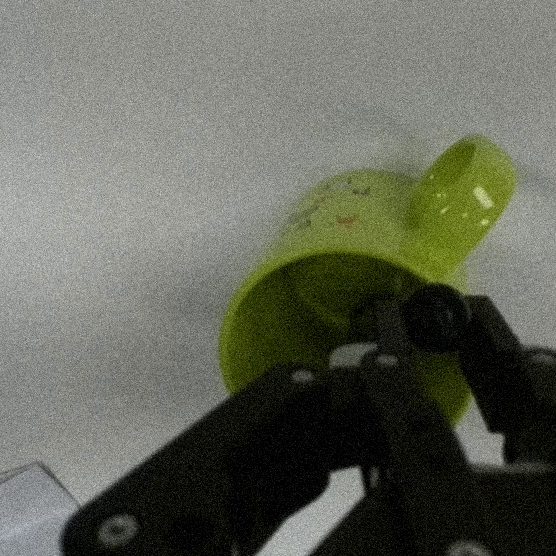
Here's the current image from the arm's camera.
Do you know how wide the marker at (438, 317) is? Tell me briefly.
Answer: The real width of the marker at (438, 317) is roughly 0.7 inches.
